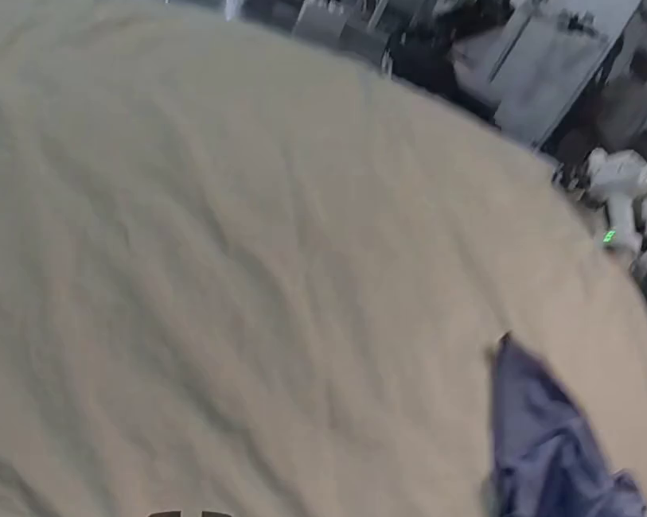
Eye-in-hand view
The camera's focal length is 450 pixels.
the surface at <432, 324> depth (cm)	33.0
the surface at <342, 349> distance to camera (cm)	26.7
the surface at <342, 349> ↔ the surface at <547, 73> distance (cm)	308.7
